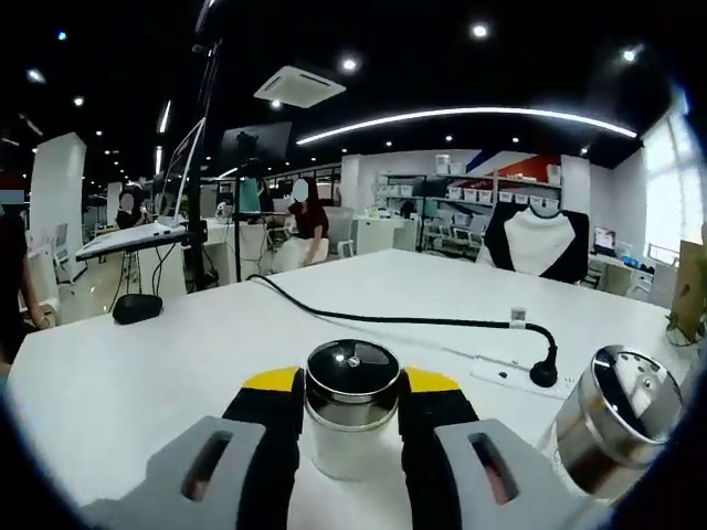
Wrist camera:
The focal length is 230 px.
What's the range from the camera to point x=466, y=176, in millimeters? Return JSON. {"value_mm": 4169}
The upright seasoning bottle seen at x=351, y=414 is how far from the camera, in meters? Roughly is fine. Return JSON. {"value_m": 0.09}
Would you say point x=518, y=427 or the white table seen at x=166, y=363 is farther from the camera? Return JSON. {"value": "white table seen at x=166, y=363"}
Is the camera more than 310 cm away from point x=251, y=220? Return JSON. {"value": false}
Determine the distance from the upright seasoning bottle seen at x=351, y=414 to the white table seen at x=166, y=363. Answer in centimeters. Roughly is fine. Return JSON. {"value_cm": 23}
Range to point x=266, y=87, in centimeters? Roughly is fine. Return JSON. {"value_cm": 216}
